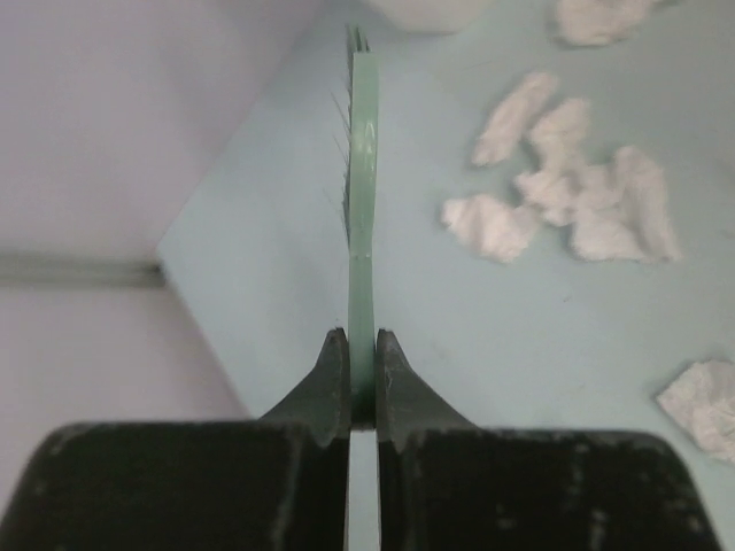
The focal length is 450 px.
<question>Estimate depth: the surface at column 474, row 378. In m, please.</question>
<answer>about 0.408 m</answer>
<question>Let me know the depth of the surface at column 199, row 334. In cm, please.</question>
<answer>about 64.0 cm</answer>
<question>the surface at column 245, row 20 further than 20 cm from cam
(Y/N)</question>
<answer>Y</answer>
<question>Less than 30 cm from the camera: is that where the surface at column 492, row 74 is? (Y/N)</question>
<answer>N</answer>
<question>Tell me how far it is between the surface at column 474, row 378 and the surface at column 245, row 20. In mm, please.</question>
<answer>about 432 mm</answer>
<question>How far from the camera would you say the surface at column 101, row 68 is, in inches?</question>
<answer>about 16.4 in</answer>
